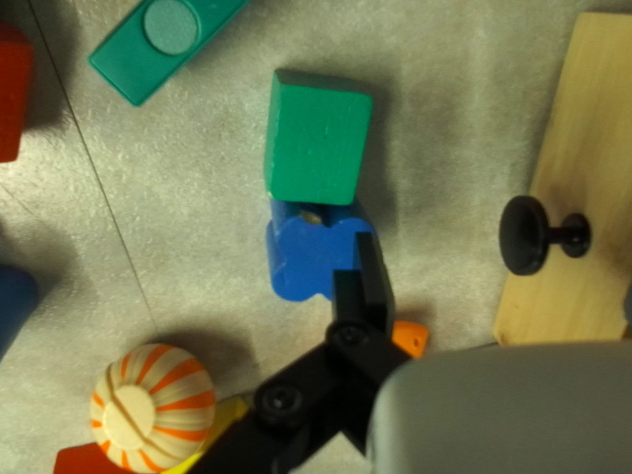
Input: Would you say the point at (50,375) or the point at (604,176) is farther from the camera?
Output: The point at (50,375).
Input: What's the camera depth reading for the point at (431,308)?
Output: 242 millimeters.
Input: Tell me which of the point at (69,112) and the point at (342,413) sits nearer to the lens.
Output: The point at (342,413).
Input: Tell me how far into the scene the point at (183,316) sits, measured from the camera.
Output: 222 millimeters.
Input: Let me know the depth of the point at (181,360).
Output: 209 millimeters.
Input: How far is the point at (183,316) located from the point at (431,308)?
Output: 124 millimeters.
